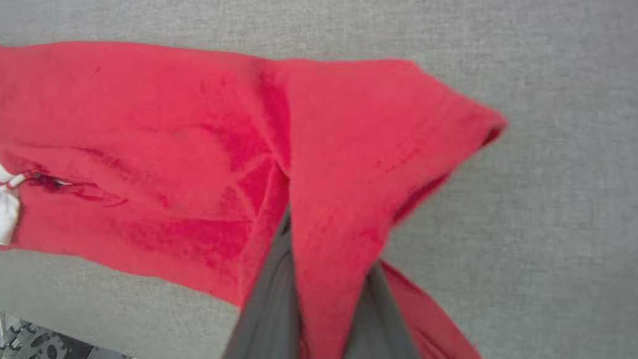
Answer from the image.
* **pixel <509, 277> depth value:** 0.139 m
* **pixel <485, 260> depth from viewpoint:** 0.142 m
* **direct distance the garment near <169, 138>–pixel <167, 43>:** 0.062 m
* **distance camera to pixel <31, 83>:** 0.199 m
* **which nearer the garment near <169, 138> or pixel <22, 307>:** the garment near <169, 138>
* **camera range gap pixel <11, 117> over pixel <167, 43>:** 0.027 m
* **pixel <82, 336> z-depth:** 0.221 m
